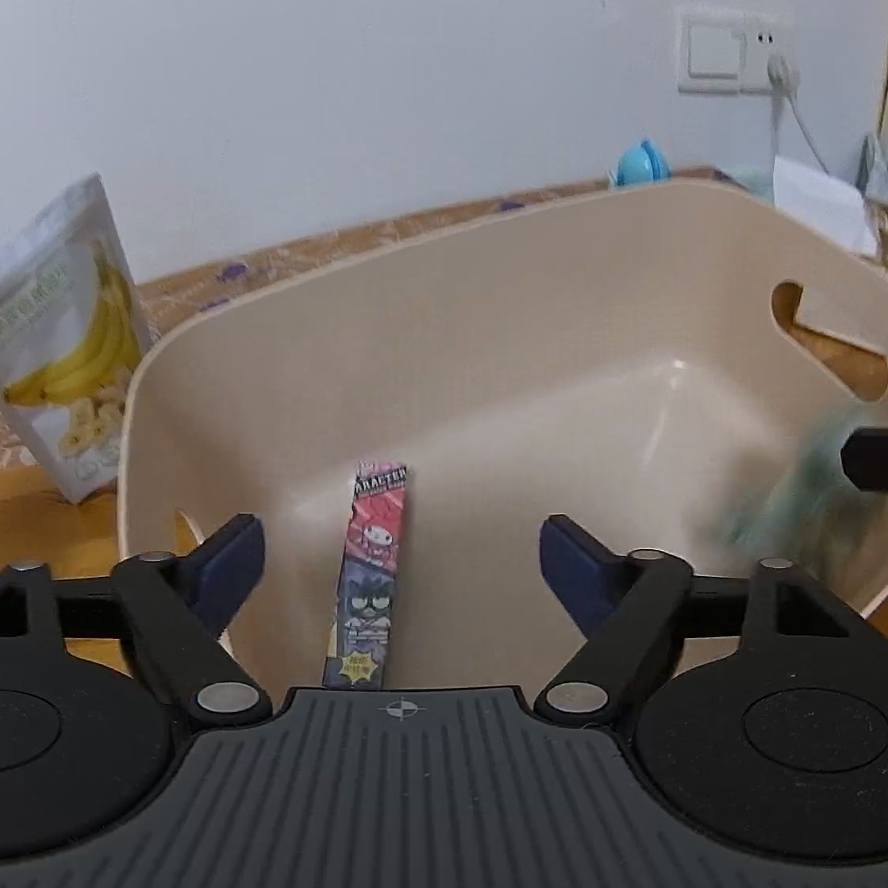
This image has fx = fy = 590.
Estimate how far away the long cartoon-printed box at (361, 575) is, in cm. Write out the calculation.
Actual size ~ 2.3 cm
Endpoints: (340, 572), (396, 580)
Size in pixels = sqrt((396 - 340)**2 + (580 - 572)**2) = 57 px
Distance = focal length * actual size / size in pixels = 590 * 2.3 / 57 = 23.8 cm
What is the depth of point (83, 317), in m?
0.282
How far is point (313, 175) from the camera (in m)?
0.474
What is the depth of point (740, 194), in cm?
25.2
